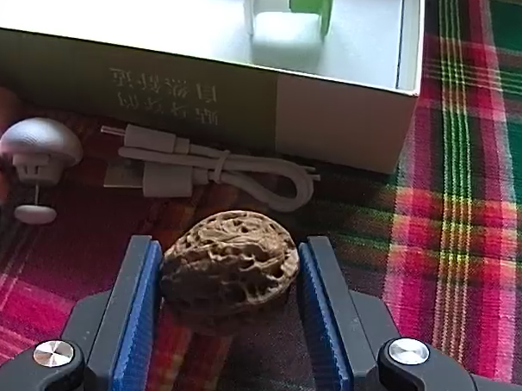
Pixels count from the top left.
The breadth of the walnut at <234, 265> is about 3.1 centimeters.
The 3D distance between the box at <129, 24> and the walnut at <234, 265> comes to 13.0 centimeters.
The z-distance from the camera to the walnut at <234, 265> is 10.6 centimeters.
